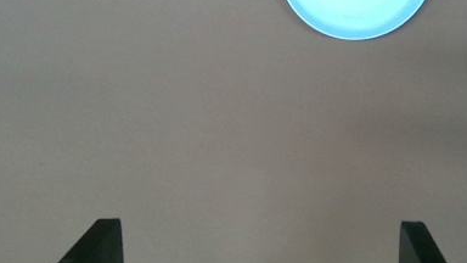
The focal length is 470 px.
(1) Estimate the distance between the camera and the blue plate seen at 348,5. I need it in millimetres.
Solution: roughly 574 mm
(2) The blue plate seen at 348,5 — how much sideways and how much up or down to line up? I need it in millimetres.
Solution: right: 80 mm / up: 102 mm
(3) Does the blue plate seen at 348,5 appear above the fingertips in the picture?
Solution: yes
